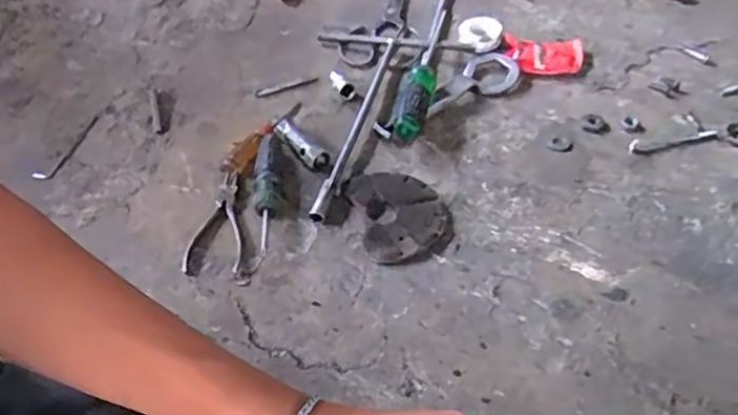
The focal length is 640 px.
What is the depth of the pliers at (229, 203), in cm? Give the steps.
Opposite edges: (264, 127), (243, 280)
Physical size across the view ≈ 15.6 cm
Size in pixels = √((264 − 243)² + (280 − 127)²) = 154 px
Distance from the camera = focal length × physical size / size in pixels = 640 × 15.6 / 154 = 64.8 cm
